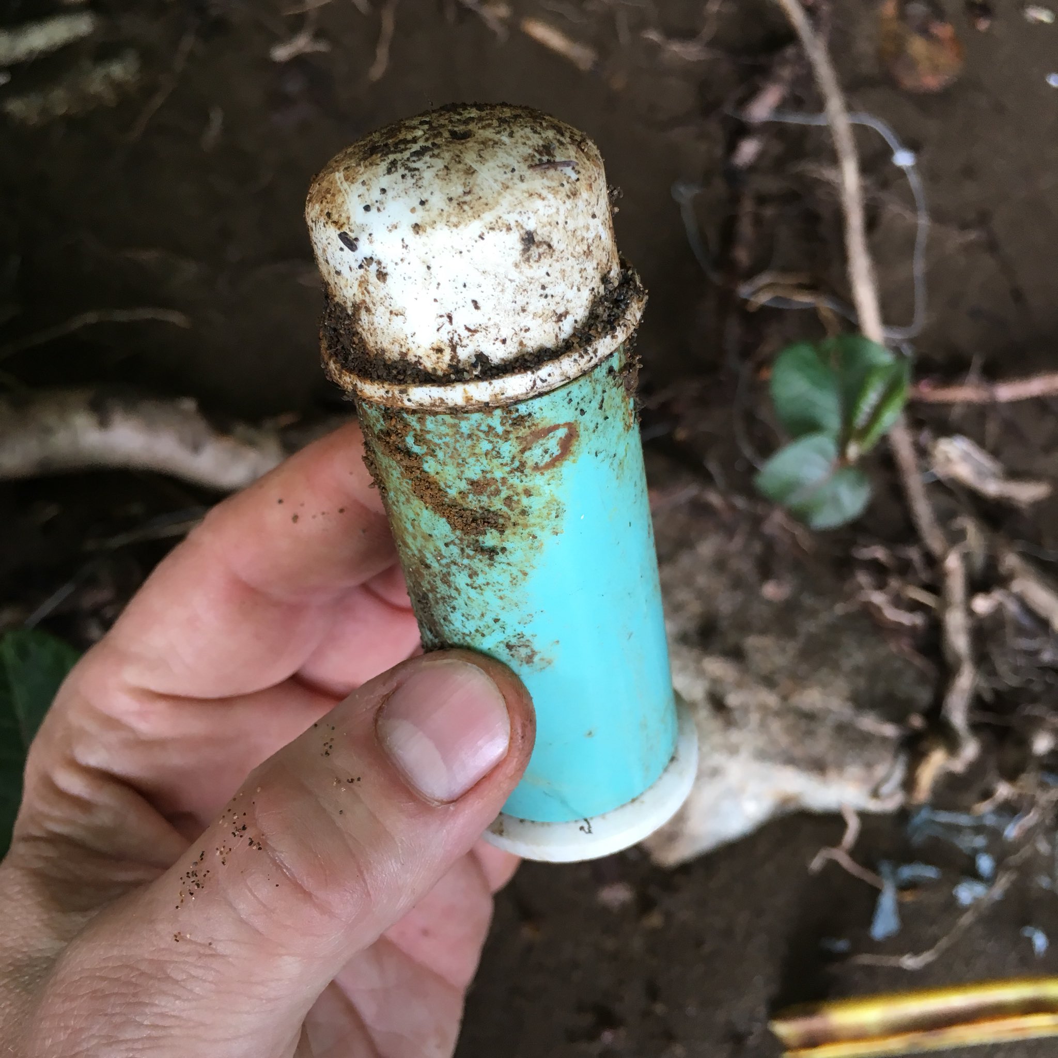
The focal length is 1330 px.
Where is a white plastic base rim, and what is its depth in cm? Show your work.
Position in the image: (612, 821)
Endpoints: (522, 857), (697, 766)
Size in pixels = √((697 − 522)² + (857 − 766)²) = 197 px
Physical size ≈ 2.9 cm
Depth = focal length × physical size ÷ size in pixels = 1330 × 2.9 ÷ 197 = 19.6 cm
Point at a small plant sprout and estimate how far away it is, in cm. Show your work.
Position in the image: (830, 425)
Endpoints: (803, 520), (856, 335)
Size in pixels = √((856 − 803)² + (520 − 335)²) = 192 px
Physical size ≈ 4.1 cm
Depth = focal length × physical size ÷ size in pixels = 1330 × 4.1 ÷ 192 = 28.4 cm
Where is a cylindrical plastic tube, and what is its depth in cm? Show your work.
Position in the image: (513, 446)
Endpoints: (429, 118), (613, 848)
Size in pixels = √((613 − 429)² + (848 − 118)²) = 753 px
Physical size ≈ 9.0 cm
Depth = focal length × physical size ÷ size in pixels = 1330 × 9.0 ÷ 753 = 15.9 cm
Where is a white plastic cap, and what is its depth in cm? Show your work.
Position in the image: (468, 259)
Endpoints: (325, 278), (610, 240)
Size in pixels = √((610 − 325)² + (278 − 240)²) = 288 px
Physical size ≈ 3.2 cm
Depth = focal length × physical size ÷ size in pixels = 1330 × 3.2 ÷ 288 = 14.8 cm
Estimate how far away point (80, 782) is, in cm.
20.7
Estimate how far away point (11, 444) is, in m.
0.293
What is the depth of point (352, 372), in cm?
15.5
